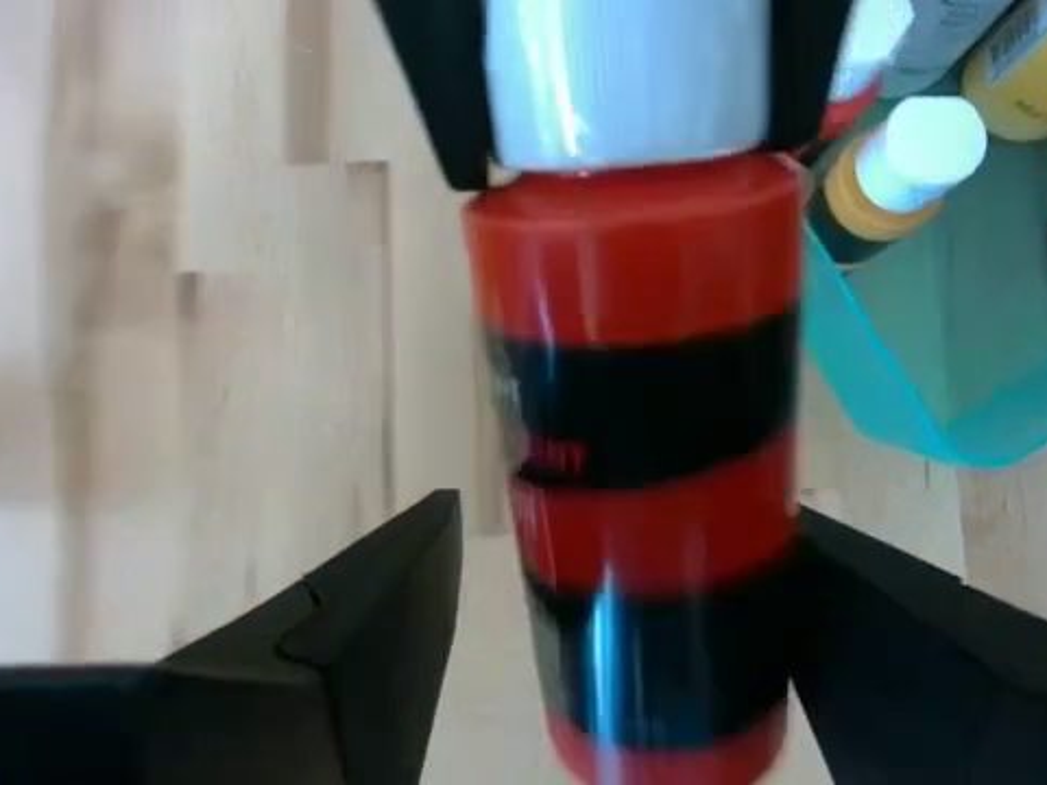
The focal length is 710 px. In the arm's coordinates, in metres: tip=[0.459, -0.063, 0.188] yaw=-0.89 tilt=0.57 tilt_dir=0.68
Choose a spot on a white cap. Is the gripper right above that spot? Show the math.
White cap: at (629, 86)
Where the gripper would land: (610, 522)
Error right in the image ≈ -0.002 m
Error up in the image ≈ 0.030 m
Image right, in the arm's axes = (cos(yaw), sin(yaw)) = (cos(-0.89), sin(-0.89)) = (0.629, -0.777)
Image up, in the arm's axes = (-sin(yaw), cos(yaw)) = (0.777, 0.629)
Move = error right × image right + error up × image up = -0.002 × (0.629, -0.777) + 0.030 × (0.777, 0.629) = (0.022, 0.020) m
New position = tip + move = (0.459, -0.063) + (0.022, 0.020) = (0.481, -0.043) m
Distance to move = √(0.022² + 0.020²) = 0.030 m
Lined up (within 0.02 m)? 0.030 ≥ 0.02, so no
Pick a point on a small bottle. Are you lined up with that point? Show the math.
Small bottle: at (919, 153)
Where the gripper would land: (610, 522)
Error right in the image ≈ 0.090 m
Error up in the image ≈ 0.100 m
Image right, in the arm's axes = (cos(yaw), sin(yaw)) = (cos(-0.89), sin(-0.89)) = (0.629, -0.777)
Image up, in the arm's axes = (-sin(yaw), cos(yaw)) = (0.777, 0.629)
Move = error right × image right + error up × image up = 0.090 × (0.629, -0.777) + 0.100 × (0.777, 0.629) = (0.134, -0.007) m
New position = tip + move = (0.459, -0.063) + (0.134, -0.007) = (0.593, -0.070) m
Distance to move = √(0.134² + (-0.007)²) = 0.134 m
Lined up (within 0.02 m)? 0.134 ≥ 0.02, so no
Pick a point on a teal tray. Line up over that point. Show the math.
Teal tray: at (971, 356)
Where the gripper would land: (610, 522)
Error right in the image ≈ 0.160 m
Error up in the image ≈ 0.074 m
Image right, in the arm's axes = (cos(yaw), sin(yaw)) = (cos(-0.89), sin(-0.89)) = (0.629, -0.777)
Image up, in the arm's axes = (-sin(yaw), cos(yaw)) = (0.777, 0.629)
Move = error right × image right + error up × image up = 0.160 × (0.629, -0.777) + 0.074 × (0.777, 0.629) = (0.158, -0.078) m
New position = tip + move = (0.459, -0.063) + (0.158, -0.078) = (0.617, -0.141) m
Distance to move = √(0.158² + (-0.078)²) = 0.176 m
Lined up already (within 0.02 m)? 0.176 ≥ 0.02, so no
